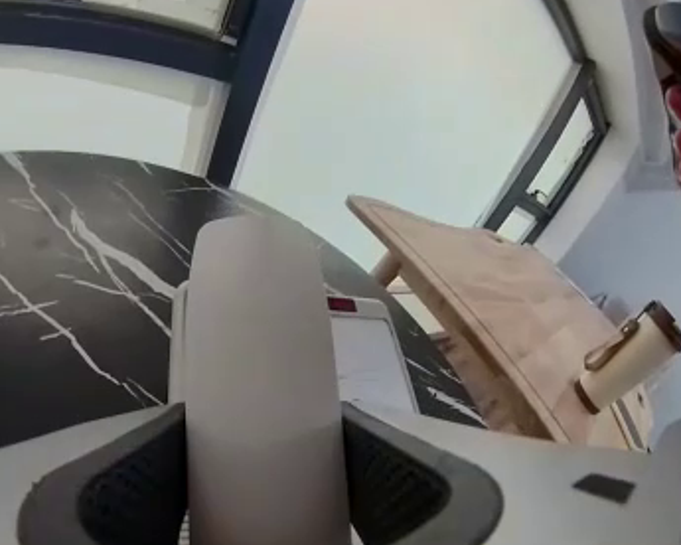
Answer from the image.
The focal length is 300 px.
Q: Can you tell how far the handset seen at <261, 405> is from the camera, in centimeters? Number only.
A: 7.7
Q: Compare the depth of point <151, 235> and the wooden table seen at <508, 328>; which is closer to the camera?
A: point <151, 235>
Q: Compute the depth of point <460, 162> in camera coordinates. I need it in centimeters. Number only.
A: 129.3
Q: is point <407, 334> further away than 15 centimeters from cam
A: Yes.
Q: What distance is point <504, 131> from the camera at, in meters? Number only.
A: 1.306
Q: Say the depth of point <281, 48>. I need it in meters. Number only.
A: 0.648
